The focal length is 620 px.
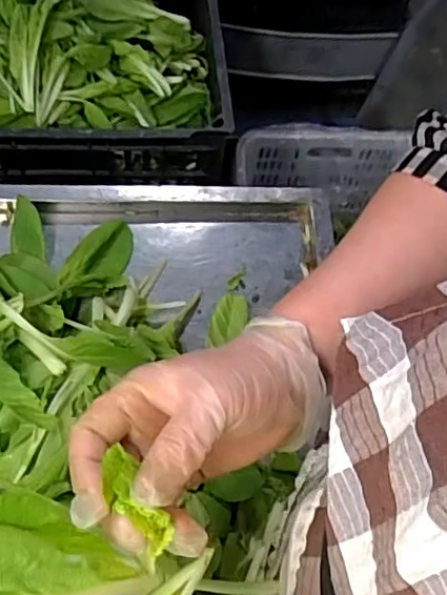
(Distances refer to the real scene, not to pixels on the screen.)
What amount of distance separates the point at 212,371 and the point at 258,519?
0.237 meters

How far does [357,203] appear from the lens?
1434 mm

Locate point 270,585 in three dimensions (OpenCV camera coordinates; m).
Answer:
(0.030, 0.191, 0.406)

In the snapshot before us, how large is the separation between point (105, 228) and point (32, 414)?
227 mm

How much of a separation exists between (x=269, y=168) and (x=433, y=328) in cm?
113.5

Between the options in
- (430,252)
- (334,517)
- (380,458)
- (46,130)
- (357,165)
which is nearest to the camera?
(380,458)

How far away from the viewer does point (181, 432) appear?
0.288 m

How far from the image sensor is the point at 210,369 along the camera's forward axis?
0.313 m

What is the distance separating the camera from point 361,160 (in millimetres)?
1343

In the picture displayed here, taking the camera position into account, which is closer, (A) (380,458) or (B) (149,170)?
(A) (380,458)

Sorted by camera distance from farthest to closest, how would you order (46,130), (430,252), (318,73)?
1. (318,73)
2. (46,130)
3. (430,252)

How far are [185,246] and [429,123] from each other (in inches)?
10.89

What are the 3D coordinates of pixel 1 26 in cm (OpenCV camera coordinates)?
(-29.4, -35.5, 81.5)

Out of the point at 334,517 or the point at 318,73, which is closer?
the point at 334,517

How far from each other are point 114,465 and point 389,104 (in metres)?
1.479

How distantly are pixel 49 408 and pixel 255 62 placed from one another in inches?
35.58

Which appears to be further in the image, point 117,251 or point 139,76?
point 139,76

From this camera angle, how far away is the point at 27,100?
80.5 centimetres

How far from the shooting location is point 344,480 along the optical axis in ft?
0.998

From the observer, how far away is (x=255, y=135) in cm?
126.6

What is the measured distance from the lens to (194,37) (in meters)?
0.930

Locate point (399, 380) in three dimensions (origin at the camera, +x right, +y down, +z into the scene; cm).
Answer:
(7.3, 3.5, 26.7)

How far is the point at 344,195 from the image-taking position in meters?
1.420
